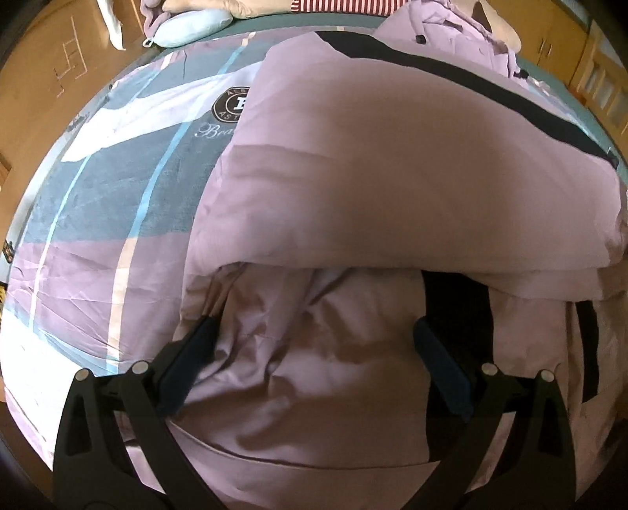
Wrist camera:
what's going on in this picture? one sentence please a dusty pink padded coat with black stripes lies partly folded on a bed with a patterned sheet, with two black gripper jaws reaching in from the bottom.
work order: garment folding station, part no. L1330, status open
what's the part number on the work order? the part number is L1330.
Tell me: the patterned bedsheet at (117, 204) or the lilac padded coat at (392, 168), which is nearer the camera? The lilac padded coat.
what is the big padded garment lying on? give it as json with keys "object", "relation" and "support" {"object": "padded coat", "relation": "on", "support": "bed"}
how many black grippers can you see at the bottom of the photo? there are two black grippers, one on the left and one on the right.
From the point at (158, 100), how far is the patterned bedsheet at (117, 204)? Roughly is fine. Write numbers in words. Twenty-two centimetres.
